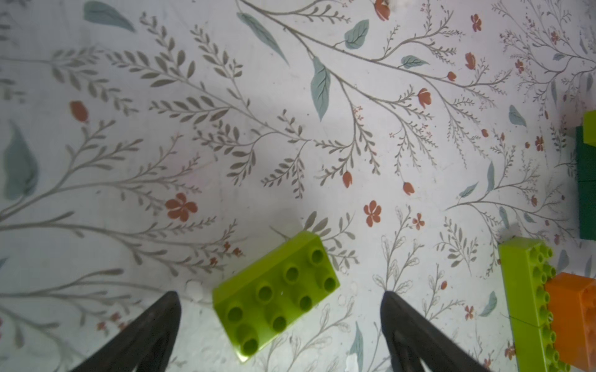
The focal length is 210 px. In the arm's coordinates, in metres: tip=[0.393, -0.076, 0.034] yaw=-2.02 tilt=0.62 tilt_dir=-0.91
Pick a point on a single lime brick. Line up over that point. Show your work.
Single lime brick: at (277, 296)
Spot straight below the gripper: (278, 293)
Error right in the image ≈ -0.001 m
Error up in the image ≈ 0.000 m
Image right, in the arm's axes = (cos(yaw), sin(yaw)) = (cos(-2.02), sin(-2.02)) = (-0.434, -0.901)
Image up, in the arm's axes = (-sin(yaw), cos(yaw)) = (0.901, -0.434)
Move = error right · image right + error up · image up = -0.001 · (-0.434, -0.901) + 0.000 · (0.901, -0.434) = (0.000, 0.001) m
New position = tip + move = (0.393, -0.076) + (0.000, 0.001) = (0.393, -0.075) m
Distance to move = √(0.000² + 0.001²) = 0.001 m
Lined up before the move (within 0.02 m)? 0.001 < 0.02, so yes
